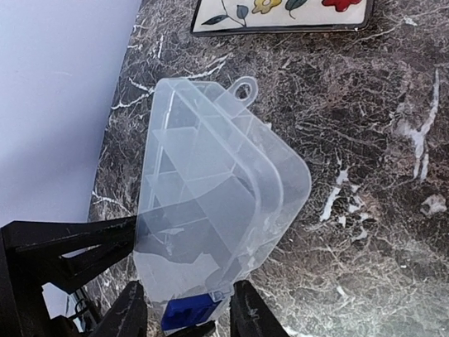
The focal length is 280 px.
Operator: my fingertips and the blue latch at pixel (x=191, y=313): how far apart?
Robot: 0.3 in.
